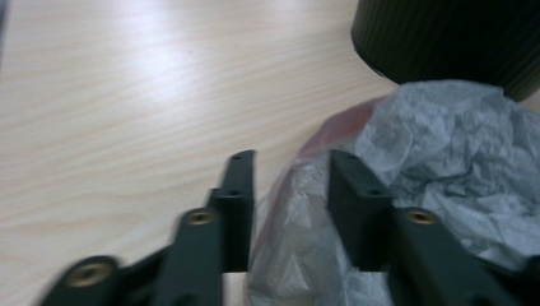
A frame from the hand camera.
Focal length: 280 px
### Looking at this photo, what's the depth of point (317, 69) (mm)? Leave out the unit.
262

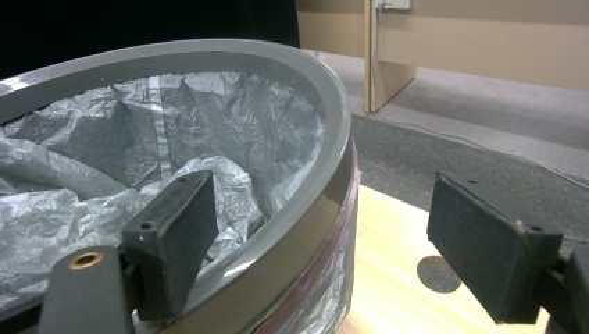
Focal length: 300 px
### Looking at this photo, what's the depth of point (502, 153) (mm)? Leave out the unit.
1390

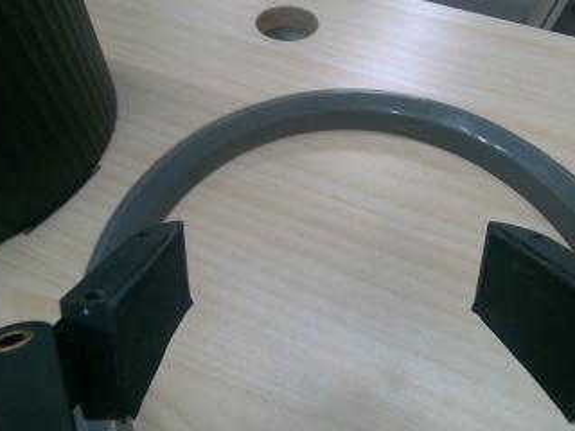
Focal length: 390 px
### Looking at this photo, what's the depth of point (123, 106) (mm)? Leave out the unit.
253

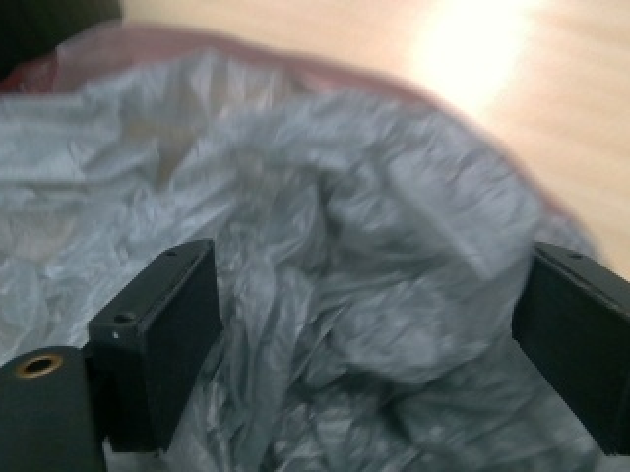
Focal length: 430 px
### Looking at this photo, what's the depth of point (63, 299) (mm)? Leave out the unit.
135

